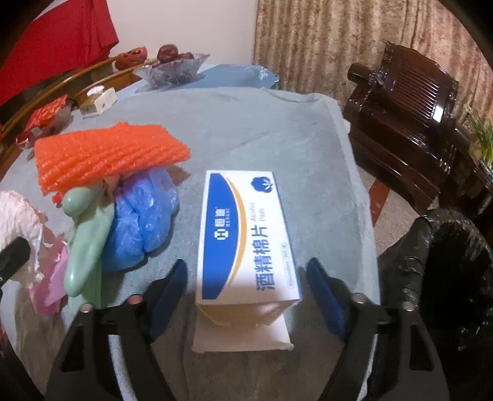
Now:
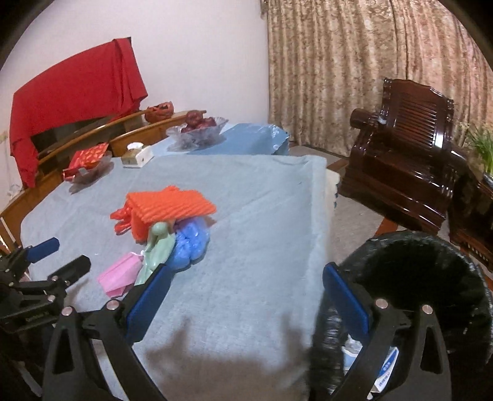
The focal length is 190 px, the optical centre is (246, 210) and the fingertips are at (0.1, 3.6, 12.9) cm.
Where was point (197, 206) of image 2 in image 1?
[155, 149]
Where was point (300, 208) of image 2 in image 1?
[324, 156]
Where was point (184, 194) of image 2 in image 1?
[134, 130]
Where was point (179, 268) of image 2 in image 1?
[127, 267]
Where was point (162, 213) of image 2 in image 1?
[78, 168]
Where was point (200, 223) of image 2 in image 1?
[160, 180]
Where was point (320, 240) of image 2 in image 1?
[368, 214]
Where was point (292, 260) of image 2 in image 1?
[329, 247]
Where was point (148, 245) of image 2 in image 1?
[73, 230]
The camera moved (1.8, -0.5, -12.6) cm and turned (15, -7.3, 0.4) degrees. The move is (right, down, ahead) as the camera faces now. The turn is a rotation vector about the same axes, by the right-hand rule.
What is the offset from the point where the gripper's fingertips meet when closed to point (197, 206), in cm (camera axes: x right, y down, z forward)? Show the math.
Match in image 1: (155, 149)
Lens distortion: too large to triangulate
Estimated depth ≈ 27.2 cm
Right of the camera = (x − centre x) × depth / focal length = (197 − 246) × 27.2 / 190 = -7.0 cm
Down from the camera = (y − centre y) × depth / focal length = (206 − 210) × 27.2 / 190 = -0.6 cm
Offset = (right, down, depth) − fingertips = (-7.0, -0.6, 27.2) − (0.1, 3.6, 12.9) = (-7.1, -4.2, 14.3) cm
Would the fingertips close on that exact spot? no
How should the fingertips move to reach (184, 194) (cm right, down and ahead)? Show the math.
Match in image 1: (134, 130)
Lens distortion: too large to triangulate
Estimated depth ≈ 28.0 cm
Right of the camera ≈ -9.6 cm
Down from the camera ≈ -2.5 cm
Offset = (right, down, depth) − fingertips = (-9.6, -2.5, 28.0) − (0.1, 3.6, 12.9) = (-9.7, -6.1, 15.1) cm
Would the fingertips close on that exact spot? no
